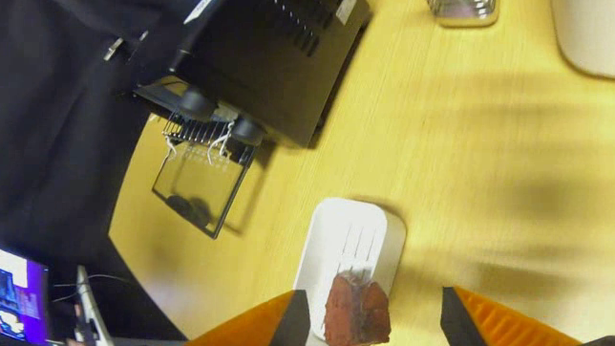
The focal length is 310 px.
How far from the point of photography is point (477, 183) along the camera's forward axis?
0.240m

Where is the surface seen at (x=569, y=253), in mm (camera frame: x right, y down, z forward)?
(196, 75, 170)

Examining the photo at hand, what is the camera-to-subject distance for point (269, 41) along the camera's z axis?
0.283 meters

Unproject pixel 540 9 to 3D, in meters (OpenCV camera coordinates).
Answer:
(0.261, -0.227, 0.241)

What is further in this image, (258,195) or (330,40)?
(258,195)

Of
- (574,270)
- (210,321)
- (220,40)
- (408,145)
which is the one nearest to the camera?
(574,270)

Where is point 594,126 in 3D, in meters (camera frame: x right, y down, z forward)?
(0.242, -0.047, 0.181)

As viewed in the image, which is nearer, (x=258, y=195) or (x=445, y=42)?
(x=445, y=42)

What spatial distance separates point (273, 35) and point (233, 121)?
0.372 feet

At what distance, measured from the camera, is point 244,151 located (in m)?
0.399

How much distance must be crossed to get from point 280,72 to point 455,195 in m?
0.217

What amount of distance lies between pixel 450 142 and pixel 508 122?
0.060 meters

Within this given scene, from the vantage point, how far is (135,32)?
102.5 cm

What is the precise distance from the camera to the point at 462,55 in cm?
29.1

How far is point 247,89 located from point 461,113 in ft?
0.678

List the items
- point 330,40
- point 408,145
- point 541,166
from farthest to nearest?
point 330,40
point 408,145
point 541,166

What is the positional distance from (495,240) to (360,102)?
0.230 m

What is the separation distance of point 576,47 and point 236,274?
484 millimetres

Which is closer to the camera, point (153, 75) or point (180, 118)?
point (153, 75)

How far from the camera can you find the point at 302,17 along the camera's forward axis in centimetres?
30.1

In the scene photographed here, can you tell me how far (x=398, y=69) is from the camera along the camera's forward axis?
339 mm

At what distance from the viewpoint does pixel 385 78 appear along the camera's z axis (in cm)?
34.6

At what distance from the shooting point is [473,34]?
29.1cm
